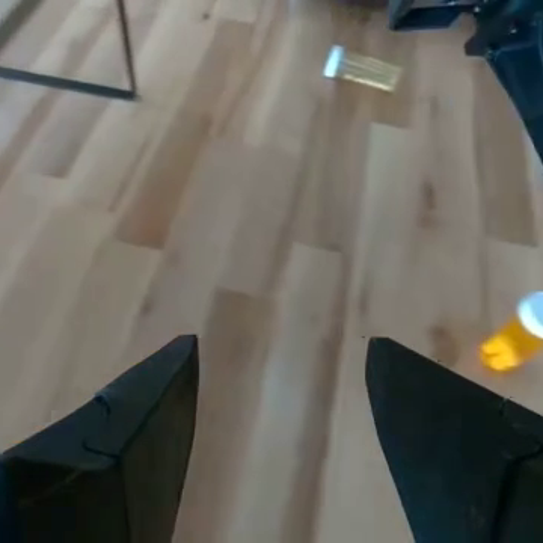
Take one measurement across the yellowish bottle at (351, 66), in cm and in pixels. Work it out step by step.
Physical span ~ 6.8 cm
Edges: (326, 59), (398, 81)
Span in the image = sqrt((398 - 326)**2 + (81 - 59)**2) = 75 px
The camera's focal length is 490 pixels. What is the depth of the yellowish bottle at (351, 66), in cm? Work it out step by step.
Distance = focal length * physical span / span in the image = 490 * 6.8 / 75 = 44.4 cm
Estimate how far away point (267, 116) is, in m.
0.416
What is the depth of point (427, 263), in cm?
34.6
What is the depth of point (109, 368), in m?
0.294
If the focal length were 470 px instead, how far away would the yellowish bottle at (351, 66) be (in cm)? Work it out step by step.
Distance = focal length * physical span / span in the image = 470 * 6.8 / 75 = 42.6 cm
